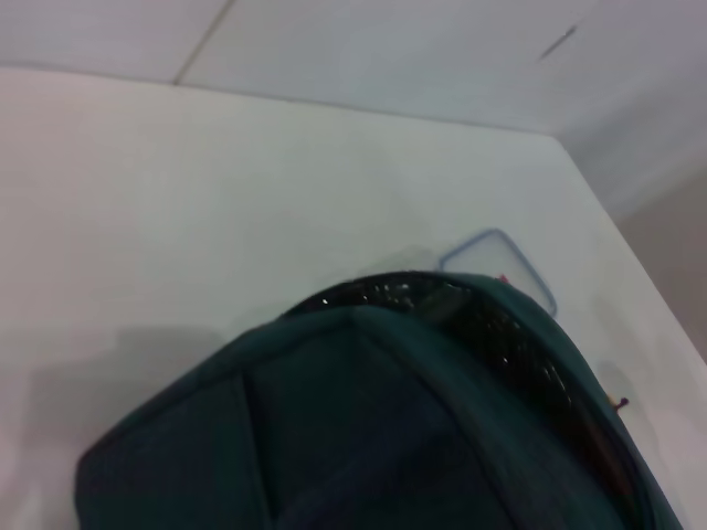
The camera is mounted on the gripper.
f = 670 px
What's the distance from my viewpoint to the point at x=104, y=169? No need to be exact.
roughly 16 inches
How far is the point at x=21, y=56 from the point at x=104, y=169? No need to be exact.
roughly 3 inches
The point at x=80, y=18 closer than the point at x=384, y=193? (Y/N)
Y
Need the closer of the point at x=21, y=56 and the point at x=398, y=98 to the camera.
the point at x=21, y=56
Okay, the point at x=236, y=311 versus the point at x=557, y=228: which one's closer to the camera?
the point at x=236, y=311
